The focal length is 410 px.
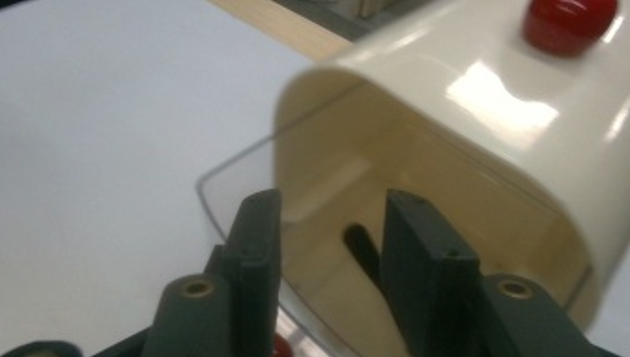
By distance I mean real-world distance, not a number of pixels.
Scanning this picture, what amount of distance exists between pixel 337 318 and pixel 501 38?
0.196 m

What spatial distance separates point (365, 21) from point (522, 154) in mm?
1966

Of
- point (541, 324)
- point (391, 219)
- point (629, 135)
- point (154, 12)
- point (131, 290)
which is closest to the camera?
point (541, 324)

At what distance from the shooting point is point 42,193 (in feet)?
1.083

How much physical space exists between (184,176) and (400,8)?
1934 mm

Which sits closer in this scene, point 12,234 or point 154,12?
point 12,234

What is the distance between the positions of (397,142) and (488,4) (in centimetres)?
12.7

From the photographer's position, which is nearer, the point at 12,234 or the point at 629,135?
the point at 629,135

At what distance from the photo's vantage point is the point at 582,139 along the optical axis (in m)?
0.125

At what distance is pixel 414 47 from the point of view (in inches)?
5.81

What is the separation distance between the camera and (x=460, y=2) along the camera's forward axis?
0.171 m

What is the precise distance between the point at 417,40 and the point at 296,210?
0.352ft

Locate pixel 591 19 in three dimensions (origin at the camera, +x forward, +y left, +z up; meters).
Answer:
(0.137, -0.089, 0.051)

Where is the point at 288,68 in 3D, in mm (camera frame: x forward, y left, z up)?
(474, 31, 127)

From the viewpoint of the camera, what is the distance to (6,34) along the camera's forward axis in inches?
18.18

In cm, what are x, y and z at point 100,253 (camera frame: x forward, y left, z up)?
(30.2, 16.6, -5.8)

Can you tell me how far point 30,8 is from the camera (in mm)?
499

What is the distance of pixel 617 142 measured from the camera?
5.07 inches

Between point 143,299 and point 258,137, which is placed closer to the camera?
point 143,299

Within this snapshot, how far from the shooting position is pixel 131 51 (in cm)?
46.5

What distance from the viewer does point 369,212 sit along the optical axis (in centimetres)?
31.9

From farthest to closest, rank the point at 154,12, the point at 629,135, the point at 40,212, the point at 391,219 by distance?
the point at 154,12 > the point at 40,212 > the point at 629,135 > the point at 391,219

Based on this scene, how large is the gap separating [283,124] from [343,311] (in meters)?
0.158
